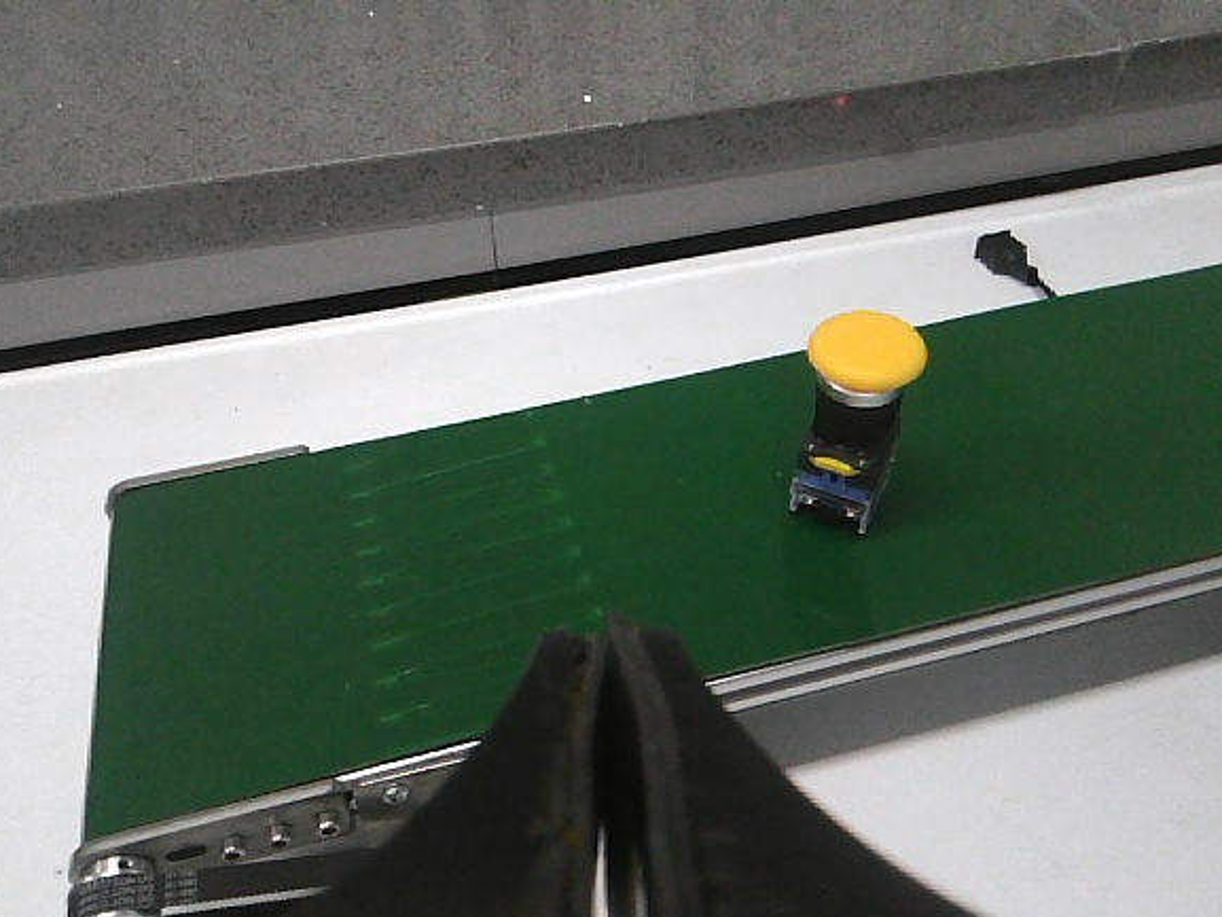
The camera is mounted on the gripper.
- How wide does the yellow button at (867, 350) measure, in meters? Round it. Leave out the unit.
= 0.03
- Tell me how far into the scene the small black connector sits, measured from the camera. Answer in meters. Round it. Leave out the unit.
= 0.60
